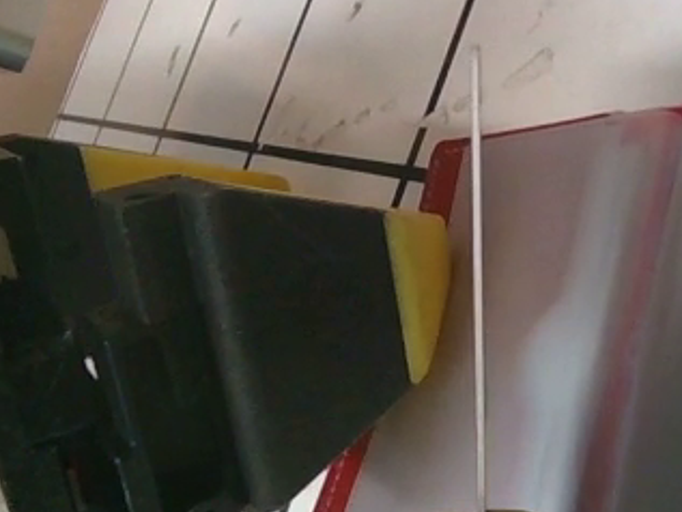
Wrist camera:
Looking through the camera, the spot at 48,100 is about 23.8 inches away.
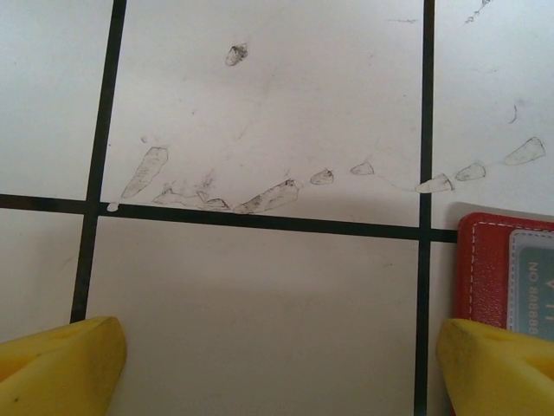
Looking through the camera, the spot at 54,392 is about 2.6 inches away.
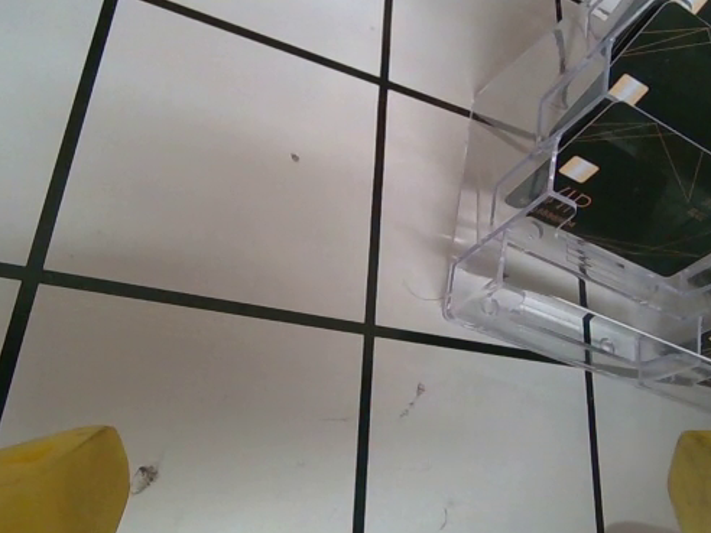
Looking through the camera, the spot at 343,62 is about 8.7 inches away.
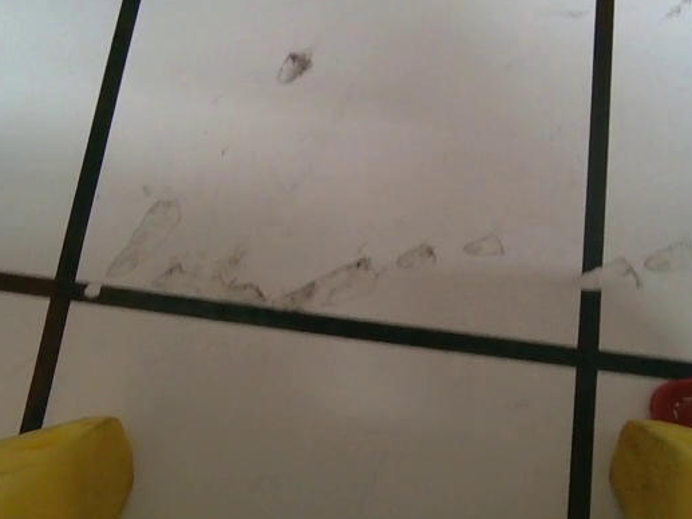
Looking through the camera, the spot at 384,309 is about 3.9 inches away.
